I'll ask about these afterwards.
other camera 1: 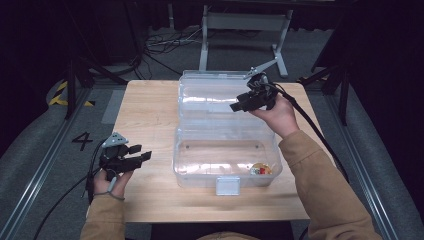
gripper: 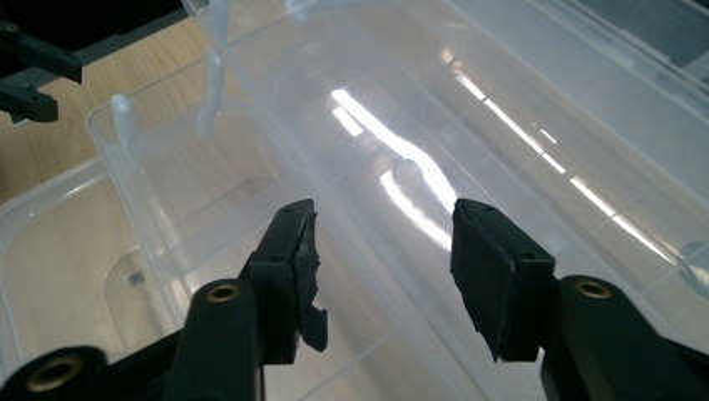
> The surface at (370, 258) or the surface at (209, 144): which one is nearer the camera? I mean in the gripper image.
The surface at (370, 258).
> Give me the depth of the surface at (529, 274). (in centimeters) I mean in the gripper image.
7.0 cm.
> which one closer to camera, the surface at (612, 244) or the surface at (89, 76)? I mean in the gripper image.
The surface at (612, 244).
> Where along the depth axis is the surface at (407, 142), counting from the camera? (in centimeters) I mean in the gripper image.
35.5 cm.
